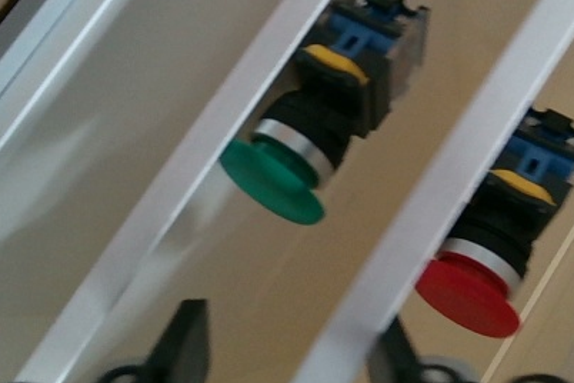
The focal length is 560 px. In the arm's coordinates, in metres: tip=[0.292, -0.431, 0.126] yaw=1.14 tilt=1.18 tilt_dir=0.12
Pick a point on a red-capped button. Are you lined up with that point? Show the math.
Red-capped button: pixel (467, 292)
Going straight down, the gripper lands at: (78, 154)
Offset right in the picture ~ 0.043 m
Offset up in the picture ~ -0.003 m
Picture right, in the arm's axes = (cos(yaw), sin(yaw)) = (cos(1.14), sin(1.14)) = (0.418, 0.909)
Picture up, in the arm's axes = (-sin(yaw), cos(yaw)) = (-0.909, 0.418)
Move = offset right * picture right + offset up * picture up = 0.043 * (0.418, 0.909) + (-0.003) * (-0.909, 0.418) = (0.021, 0.038) m
New position = tip + move = (0.292, -0.431) + (0.021, 0.038) = (0.313, -0.393) m
Length of the move = sqrt(0.021**2 + 0.038**2) = 0.043 m
Lined up (within 0.02 m)? 0.043 >= 0.02, so no
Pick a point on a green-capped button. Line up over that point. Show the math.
Green-capped button: pixel (273, 182)
Going straight down, the gripper lands at: (78, 154)
Offset right in the picture ~ 0.027 m
Offset up in the picture ~ 0.022 m, after correcting for the viewing angle (in raw pixels, the point is below the landing spot)
Picture right, in the arm's axes = (cos(yaw), sin(yaw)) = (cos(1.14), sin(1.14)) = (0.418, 0.909)
Picture up, in the arm's axes = (-sin(yaw), cos(yaw)) = (-0.909, 0.418)
Move = offset right * picture right + offset up * picture up = 0.027 * (0.418, 0.909) + 0.022 * (-0.909, 0.418) = (-0.009, 0.034) m
New position = tip + move = (0.292, -0.431) + (-0.009, 0.034) = (0.283, -0.397) m
Length of the move = sqrt((-0.009)**2 + 0.034**2) = 0.035 m
Already lined up (within 0.02 m)? 0.035 >= 0.02, so no
